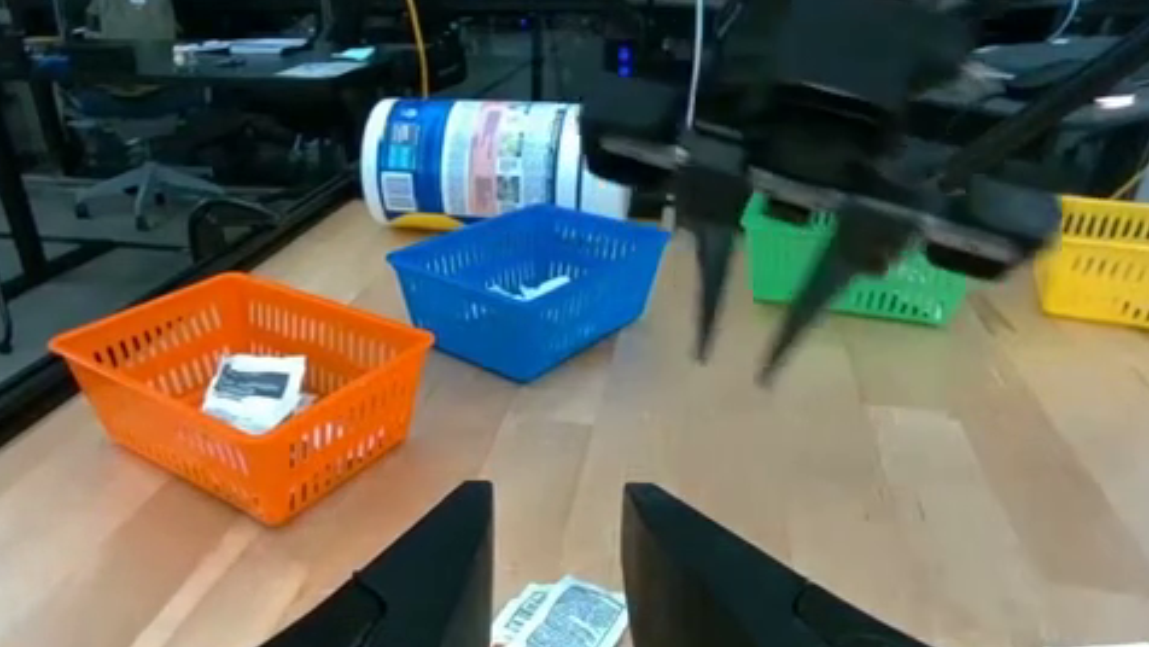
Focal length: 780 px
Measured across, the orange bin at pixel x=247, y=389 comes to 6.8 inches.
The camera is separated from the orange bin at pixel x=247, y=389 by 15.2 inches.
